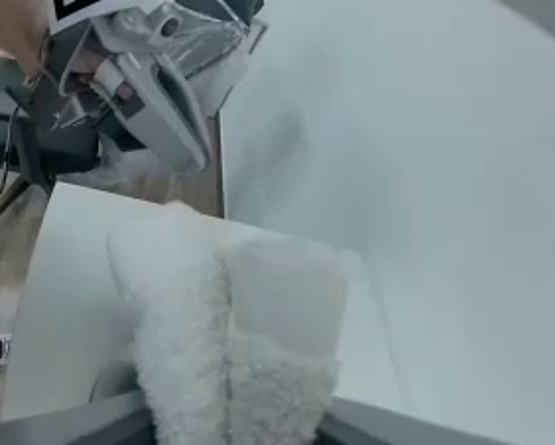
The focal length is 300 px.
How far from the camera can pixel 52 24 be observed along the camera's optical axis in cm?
13.6

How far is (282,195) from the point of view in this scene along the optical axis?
1.044m

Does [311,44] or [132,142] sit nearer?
[132,142]

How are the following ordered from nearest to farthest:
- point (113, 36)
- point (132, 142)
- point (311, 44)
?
point (113, 36)
point (132, 142)
point (311, 44)

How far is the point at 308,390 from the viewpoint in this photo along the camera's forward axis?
7.3 centimetres

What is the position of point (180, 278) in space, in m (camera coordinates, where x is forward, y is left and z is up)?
(0.078, 0.027, -0.015)

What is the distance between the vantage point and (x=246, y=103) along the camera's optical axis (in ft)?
5.229

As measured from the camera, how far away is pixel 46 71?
0.507 feet

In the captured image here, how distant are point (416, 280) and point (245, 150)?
1116 millimetres

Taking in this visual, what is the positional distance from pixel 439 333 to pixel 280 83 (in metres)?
1.148

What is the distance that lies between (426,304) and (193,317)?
53.8cm

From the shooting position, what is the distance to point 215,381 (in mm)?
71

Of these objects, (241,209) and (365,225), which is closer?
(365,225)

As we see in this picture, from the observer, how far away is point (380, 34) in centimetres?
74.9

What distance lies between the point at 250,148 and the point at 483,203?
1093 mm

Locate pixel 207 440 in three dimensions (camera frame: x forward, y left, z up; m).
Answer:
(0.066, 0.017, -0.058)

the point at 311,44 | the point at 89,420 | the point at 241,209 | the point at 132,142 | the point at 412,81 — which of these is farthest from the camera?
the point at 241,209

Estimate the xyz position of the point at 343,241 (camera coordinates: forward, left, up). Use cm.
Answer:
(73.4, -16.3, -4.5)

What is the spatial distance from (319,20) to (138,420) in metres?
1.324

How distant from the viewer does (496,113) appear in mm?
456

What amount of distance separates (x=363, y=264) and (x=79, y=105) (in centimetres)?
58.2

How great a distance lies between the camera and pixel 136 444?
0.061 m
